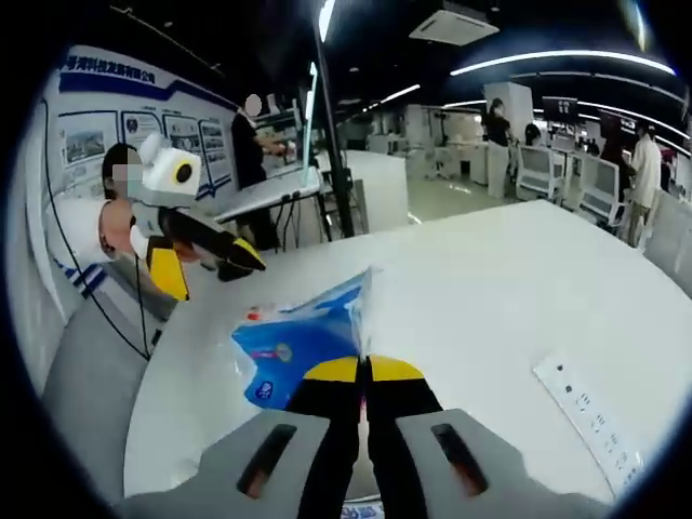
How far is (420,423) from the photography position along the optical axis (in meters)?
0.050

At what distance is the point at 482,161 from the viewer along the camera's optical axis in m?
3.160

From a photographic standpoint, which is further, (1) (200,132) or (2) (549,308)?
(1) (200,132)

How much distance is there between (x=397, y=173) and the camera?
183.7 cm

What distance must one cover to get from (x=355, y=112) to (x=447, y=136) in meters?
2.104

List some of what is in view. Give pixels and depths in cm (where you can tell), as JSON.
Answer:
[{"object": "blue tissue pack", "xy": [294, 344]}, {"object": "white table", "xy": [487, 292], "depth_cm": 31.9}]

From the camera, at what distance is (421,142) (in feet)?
14.224

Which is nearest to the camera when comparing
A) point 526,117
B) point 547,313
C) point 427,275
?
point 547,313

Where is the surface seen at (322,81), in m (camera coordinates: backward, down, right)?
(-0.469, -0.442, -0.091)

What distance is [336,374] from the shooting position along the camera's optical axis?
85 millimetres

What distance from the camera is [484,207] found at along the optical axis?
2.559 m

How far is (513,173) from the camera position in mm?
2581

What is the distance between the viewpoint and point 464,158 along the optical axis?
150.95 inches

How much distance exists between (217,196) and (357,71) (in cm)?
394.4

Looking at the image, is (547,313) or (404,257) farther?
(404,257)

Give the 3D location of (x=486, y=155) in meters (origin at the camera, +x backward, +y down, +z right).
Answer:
(-3.010, -1.547, 2.044)

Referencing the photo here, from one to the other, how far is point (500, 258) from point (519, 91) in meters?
5.627

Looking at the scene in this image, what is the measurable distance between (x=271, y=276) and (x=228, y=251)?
0.229m
